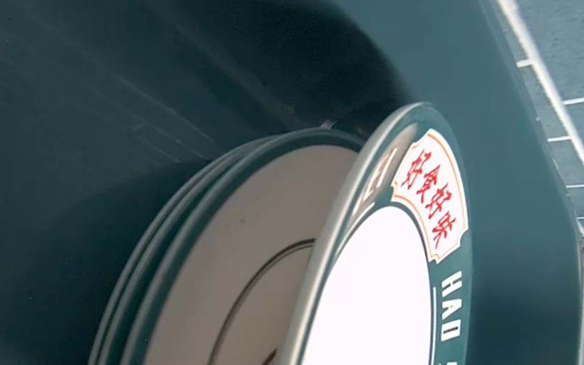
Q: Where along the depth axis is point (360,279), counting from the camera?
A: roughly 15.4 cm
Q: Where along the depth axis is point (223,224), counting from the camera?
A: roughly 11.2 cm
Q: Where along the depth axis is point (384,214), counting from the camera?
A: roughly 15.1 cm
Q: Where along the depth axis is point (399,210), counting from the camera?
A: roughly 15.8 cm
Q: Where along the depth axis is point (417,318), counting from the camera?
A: roughly 19.4 cm
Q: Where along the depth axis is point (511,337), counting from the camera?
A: roughly 28.0 cm
